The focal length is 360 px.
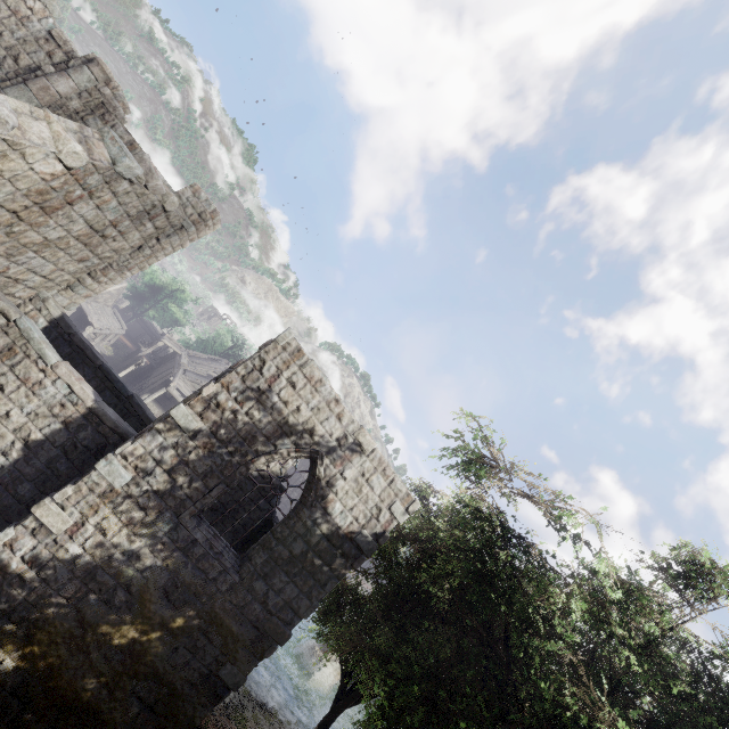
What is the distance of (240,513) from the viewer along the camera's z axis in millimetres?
13852

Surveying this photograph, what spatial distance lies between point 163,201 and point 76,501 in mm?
8319

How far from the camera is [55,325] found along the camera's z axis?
11078 millimetres

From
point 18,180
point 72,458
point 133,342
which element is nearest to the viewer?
point 18,180

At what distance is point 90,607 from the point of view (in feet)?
24.8

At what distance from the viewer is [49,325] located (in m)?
11.0

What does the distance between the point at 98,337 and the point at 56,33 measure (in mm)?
27790

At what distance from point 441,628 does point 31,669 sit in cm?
843

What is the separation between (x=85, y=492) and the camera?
7574 millimetres

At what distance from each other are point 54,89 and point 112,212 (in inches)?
226

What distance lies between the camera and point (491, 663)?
30.3 ft

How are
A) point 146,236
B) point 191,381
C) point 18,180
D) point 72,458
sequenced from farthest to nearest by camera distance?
point 191,381 > point 146,236 > point 72,458 > point 18,180

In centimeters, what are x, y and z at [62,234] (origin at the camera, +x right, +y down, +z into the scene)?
(-767, -331, 924)

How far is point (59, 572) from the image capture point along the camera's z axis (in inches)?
292

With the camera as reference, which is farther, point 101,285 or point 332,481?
point 101,285

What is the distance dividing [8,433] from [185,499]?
4201 millimetres

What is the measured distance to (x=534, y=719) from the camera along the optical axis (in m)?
5.53

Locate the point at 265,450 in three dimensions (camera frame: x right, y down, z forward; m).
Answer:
(-2.39, 2.08, 8.83)

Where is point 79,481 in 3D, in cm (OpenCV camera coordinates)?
(-591, 242, 755)

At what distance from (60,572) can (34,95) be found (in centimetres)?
1368

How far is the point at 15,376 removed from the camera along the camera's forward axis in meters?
8.22

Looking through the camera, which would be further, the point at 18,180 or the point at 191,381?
the point at 191,381

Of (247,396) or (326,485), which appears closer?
(247,396)
